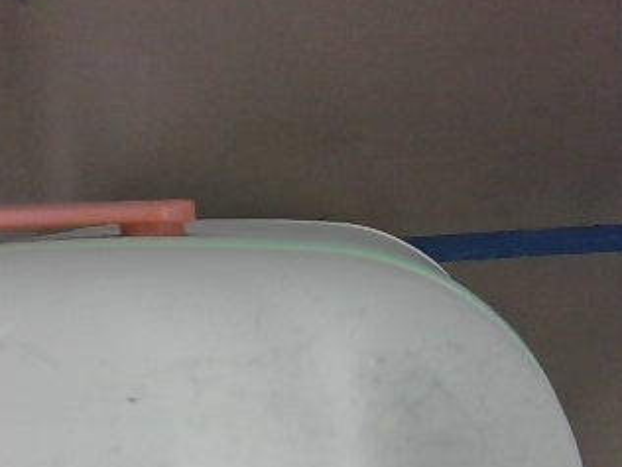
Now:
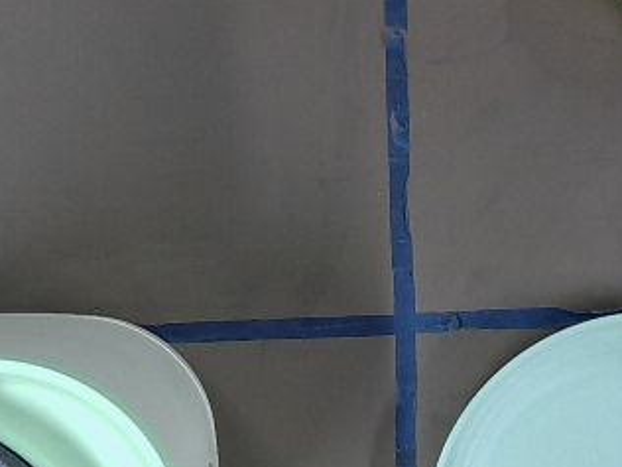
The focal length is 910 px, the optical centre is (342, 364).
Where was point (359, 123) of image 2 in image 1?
out of view
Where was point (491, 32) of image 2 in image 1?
out of view
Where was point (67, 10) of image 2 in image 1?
out of view
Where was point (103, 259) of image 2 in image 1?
[329, 155]
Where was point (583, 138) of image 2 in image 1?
out of view
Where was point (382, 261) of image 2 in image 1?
out of view
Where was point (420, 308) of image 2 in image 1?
out of view
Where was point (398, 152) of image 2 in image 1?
out of view
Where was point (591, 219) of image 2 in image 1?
out of view
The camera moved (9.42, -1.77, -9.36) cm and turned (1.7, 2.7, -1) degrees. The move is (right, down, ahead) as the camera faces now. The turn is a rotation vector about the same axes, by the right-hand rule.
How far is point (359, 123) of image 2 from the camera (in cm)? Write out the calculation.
Same point in image 1: out of view, so can't triangulate
Estimated depth ≈ 42.3 cm
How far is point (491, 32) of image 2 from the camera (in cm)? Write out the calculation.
Same point in image 1: out of view, so can't triangulate
Estimated depth ≈ 41.6 cm
